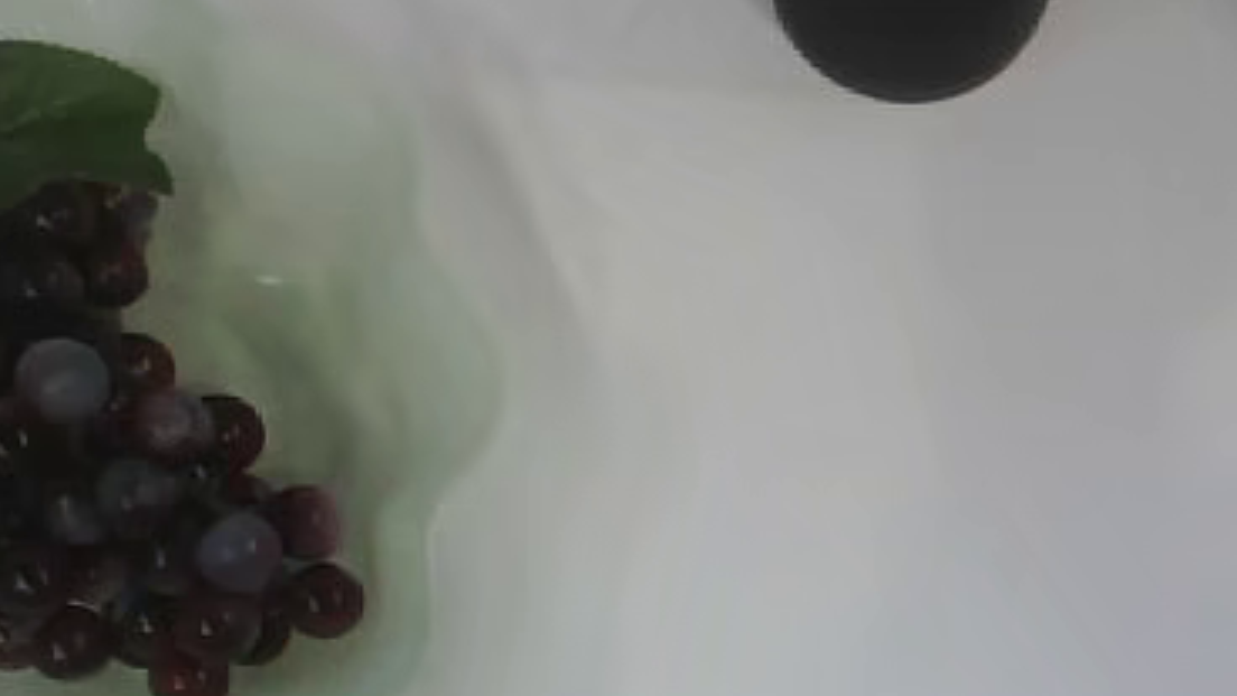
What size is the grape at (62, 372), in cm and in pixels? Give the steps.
Physical span ~ 1.8 cm
Opposite edges: (62, 337), (62, 421)
Span in pixels = 421 - 337 = 84 px
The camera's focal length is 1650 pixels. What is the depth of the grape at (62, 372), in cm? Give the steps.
Distance from the camera = focal length * physical span / span in pixels = 1650 * 1.8 / 84 = 35.4 cm
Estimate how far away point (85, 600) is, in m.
0.385
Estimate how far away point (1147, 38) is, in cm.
47.3
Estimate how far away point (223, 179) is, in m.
0.440
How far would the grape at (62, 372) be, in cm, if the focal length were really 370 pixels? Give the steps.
Distance from the camera = focal length * physical span / span in pixels = 370 * 1.8 / 84 = 7.9 cm
